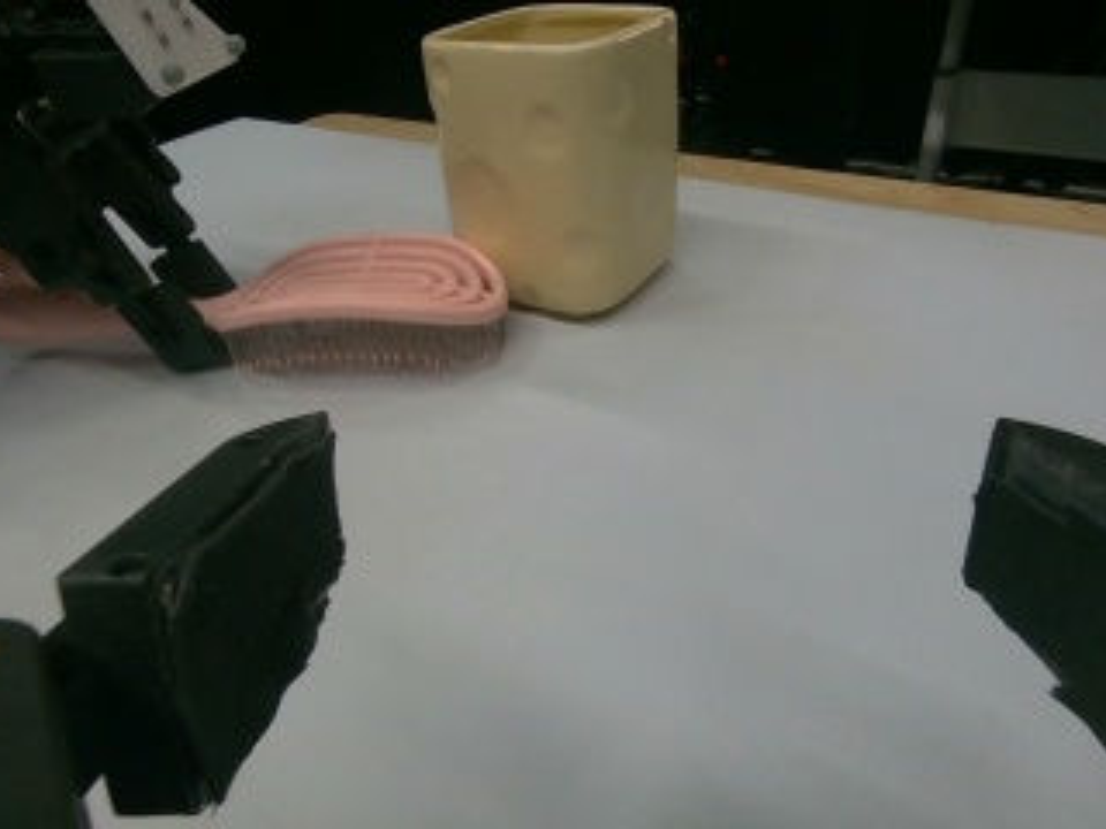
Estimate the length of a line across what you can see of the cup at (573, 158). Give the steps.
True size ~ 9.7 cm
Edges: (444, 158), (675, 158)
Size in pixels = 675 - 444 = 231 px
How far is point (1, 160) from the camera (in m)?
0.238
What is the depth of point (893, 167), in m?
1.672
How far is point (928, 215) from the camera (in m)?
0.388
